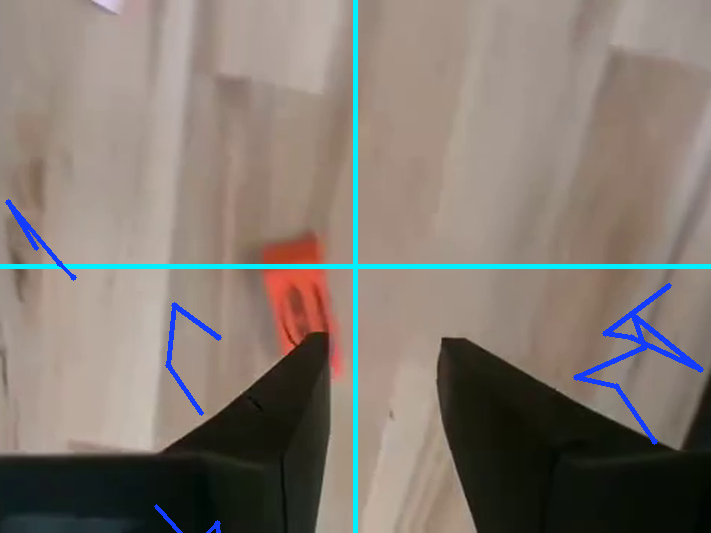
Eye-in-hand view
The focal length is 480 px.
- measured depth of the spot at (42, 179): 0.16 m
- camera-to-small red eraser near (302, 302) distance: 0.17 m
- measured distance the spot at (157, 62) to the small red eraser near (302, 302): 0.09 m
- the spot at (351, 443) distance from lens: 0.19 m
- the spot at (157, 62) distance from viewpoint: 0.15 m
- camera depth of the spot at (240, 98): 0.15 m
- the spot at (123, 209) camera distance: 0.16 m
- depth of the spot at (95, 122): 0.15 m
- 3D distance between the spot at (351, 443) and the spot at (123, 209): 0.12 m
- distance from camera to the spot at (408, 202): 0.17 m
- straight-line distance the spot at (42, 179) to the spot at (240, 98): 0.07 m
